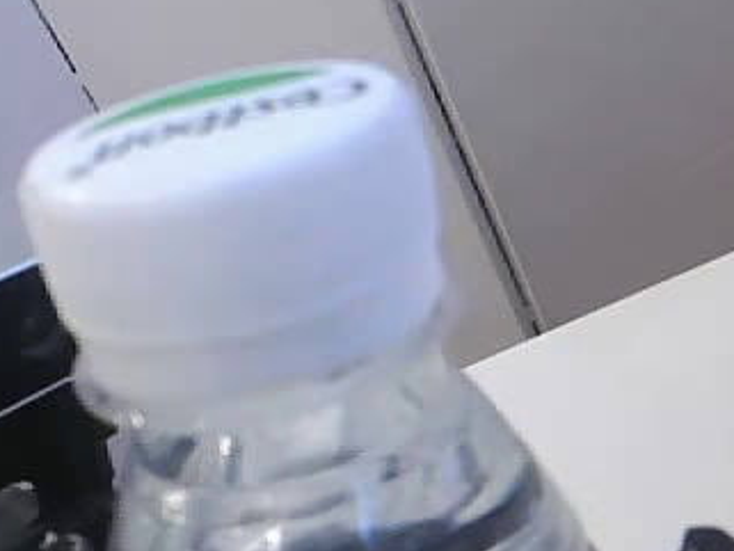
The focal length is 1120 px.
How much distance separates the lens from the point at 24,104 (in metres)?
1.29

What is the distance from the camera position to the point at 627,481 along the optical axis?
0.62m

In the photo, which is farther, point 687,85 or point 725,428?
point 687,85

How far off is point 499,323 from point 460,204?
0.18 m

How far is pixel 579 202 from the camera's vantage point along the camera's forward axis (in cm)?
139.6

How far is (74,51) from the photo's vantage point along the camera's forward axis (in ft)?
4.20

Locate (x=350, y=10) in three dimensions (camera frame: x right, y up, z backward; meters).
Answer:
(-0.018, 0.299, -1.283)

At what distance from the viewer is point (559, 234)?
4.629ft

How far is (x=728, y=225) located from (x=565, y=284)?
21.7 cm

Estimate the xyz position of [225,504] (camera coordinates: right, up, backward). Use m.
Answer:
(-0.013, -0.020, -0.098)

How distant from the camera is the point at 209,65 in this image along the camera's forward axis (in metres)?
1.30

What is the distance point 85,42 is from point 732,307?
83.4cm

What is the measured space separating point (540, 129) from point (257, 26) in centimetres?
35.6

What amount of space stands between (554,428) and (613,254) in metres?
0.78

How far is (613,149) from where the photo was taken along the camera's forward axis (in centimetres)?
137.2

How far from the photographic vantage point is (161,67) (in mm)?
1300

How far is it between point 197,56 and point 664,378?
2.560 ft

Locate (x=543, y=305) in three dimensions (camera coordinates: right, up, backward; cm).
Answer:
(22.9, -3.9, -145.2)

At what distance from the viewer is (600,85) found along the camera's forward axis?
4.395 feet

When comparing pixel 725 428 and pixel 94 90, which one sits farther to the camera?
pixel 94 90
